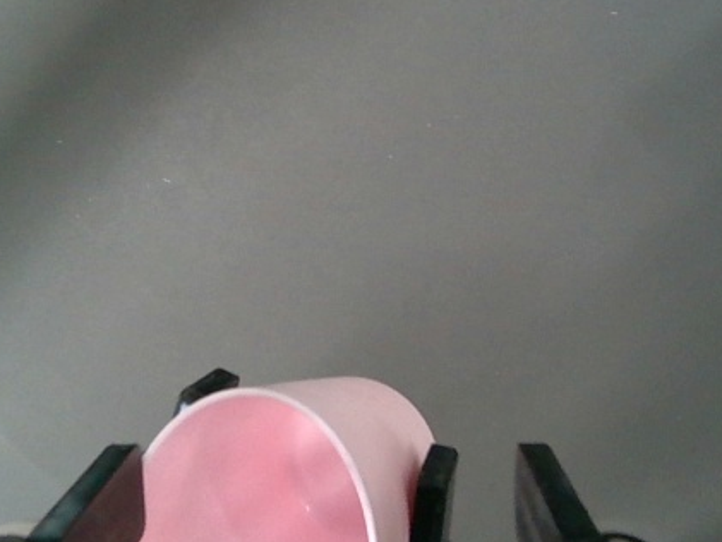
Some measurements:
Q1. I wonder if pixel [216, 264] is further away from the camera than pixel [263, 541].
[1] Yes [2] No
A1. [1] Yes

Q2. I want to know how far pixel [465, 469] is from pixel [287, 299].
[1] 52.3 cm [2] 24.3 cm
A2. [2] 24.3 cm

Q3. Estimate how far from the lens pixel [287, 299] is.
[1] 39.7 cm [2] 62.8 cm [3] 99.3 cm
A3. [2] 62.8 cm

Q4. Estimate the camera's range to pixel [270, 306].
[1] 36.5 cm [2] 63.4 cm
A4. [2] 63.4 cm

